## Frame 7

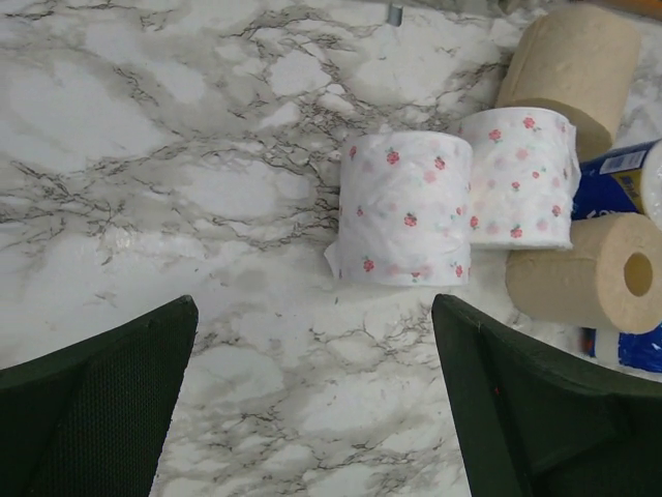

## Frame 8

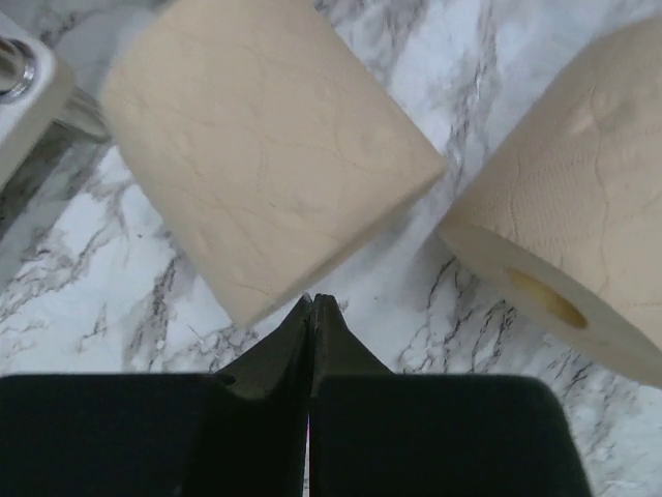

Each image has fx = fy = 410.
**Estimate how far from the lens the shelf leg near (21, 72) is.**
187 mm, roughly.

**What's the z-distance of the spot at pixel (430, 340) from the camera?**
It's 230 mm away.

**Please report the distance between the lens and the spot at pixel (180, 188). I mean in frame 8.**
About 147 mm.

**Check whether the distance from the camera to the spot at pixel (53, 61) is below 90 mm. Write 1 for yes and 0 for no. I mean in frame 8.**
0

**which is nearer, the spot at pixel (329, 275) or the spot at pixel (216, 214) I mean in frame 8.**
The spot at pixel (216, 214), I think.

